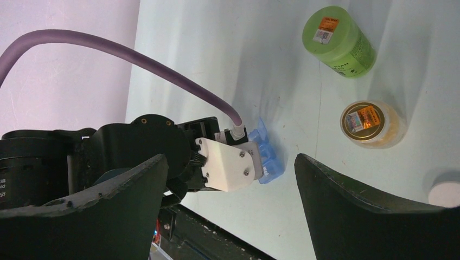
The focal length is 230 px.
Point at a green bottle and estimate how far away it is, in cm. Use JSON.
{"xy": [334, 40], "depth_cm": 22.6}
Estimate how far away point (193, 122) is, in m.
0.295
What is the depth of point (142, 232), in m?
0.107
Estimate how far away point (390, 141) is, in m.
0.235
